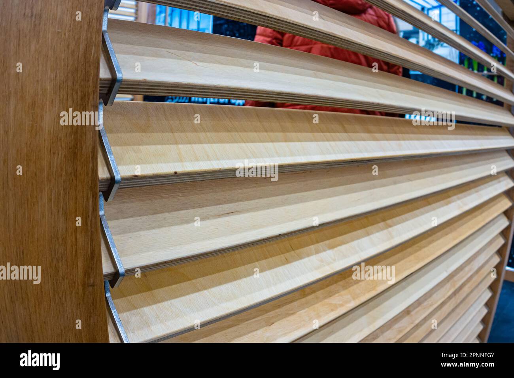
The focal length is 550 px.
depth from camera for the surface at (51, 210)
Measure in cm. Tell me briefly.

It's roughly 54.5 cm from the lens.

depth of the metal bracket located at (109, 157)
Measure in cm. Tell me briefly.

The metal bracket located at (109, 157) sits about 57.0 cm away.

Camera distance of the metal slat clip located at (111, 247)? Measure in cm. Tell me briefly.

Depth: 58.7 cm.

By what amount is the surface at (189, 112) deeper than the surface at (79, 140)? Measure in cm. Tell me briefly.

12.6 cm farther.

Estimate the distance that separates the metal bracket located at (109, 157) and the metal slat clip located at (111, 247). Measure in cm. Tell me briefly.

Roughly 9.6 cm in a straight line.

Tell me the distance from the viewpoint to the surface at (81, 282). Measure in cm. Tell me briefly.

Looks like 56.8 cm.

